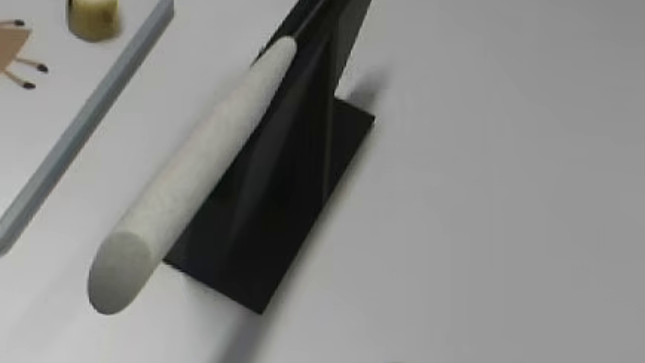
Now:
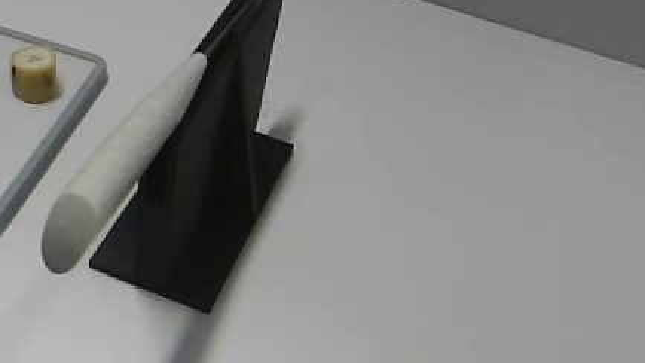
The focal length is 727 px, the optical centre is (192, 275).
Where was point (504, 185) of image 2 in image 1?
[610, 184]
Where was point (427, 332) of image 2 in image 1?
[501, 356]
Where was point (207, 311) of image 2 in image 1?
[259, 311]
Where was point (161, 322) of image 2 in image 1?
[210, 319]
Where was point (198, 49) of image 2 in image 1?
[286, 30]
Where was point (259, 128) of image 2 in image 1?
[339, 92]
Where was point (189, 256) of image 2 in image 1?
[246, 243]
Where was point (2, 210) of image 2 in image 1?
[47, 171]
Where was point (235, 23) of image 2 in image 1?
out of view
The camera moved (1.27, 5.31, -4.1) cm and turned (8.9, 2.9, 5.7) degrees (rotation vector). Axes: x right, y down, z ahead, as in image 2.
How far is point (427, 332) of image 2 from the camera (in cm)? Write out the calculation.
Same point in image 1: (501, 356)
Lens distortion: small
Without the rotation = (501, 356) rotated by (-8.9, -2.9, -5.7) degrees = (478, 440)
Parallax in y = 440 - 332 = 108 px
Pixels from centre = 440 - 275 = 165 px
Depth = (focal length * move down - pixels from centre * move ahead) / parallax = (727 * 5.31 - 165 * (-4.1)) / 108 = (3860.37 - (-676.5)) / 108 = 4536.87 / 108 = 42.0 cm
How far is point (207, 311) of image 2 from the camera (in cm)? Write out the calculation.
Same point in image 1: (259, 311)
Lens distortion: small
Without the rotation = (259, 311) rotated by (-8.9, -2.9, -5.7) degrees = (232, 420)
Parallax in y = 420 - 311 = 109 px
Pixels from centre = 420 - 275 = 145 px
Depth = (focal length * move down - pixels from centre * move ahead) / parallax = (727 * 5.31 - 145 * (-4.1)) / 109 = (3860.37 - (-594.5)) / 109 = 4454.87 / 109 = 40.9 cm
